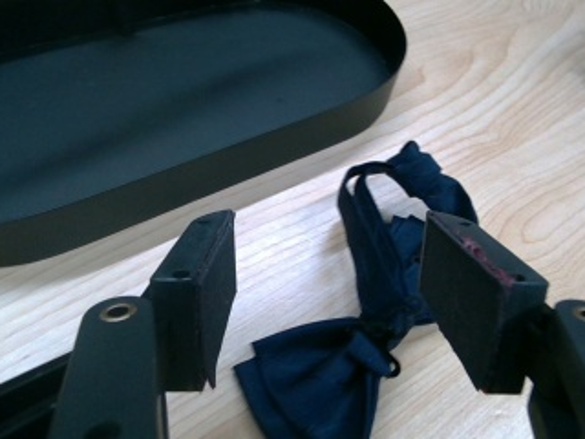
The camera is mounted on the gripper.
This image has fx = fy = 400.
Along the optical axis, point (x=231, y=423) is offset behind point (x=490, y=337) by 66 mm.
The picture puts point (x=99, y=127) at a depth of 210 mm.
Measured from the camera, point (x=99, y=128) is 209 mm away.
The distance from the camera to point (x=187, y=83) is 236 mm.
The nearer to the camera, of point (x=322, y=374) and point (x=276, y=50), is point (x=322, y=374).
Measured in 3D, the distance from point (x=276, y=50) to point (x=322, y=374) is 207 mm.
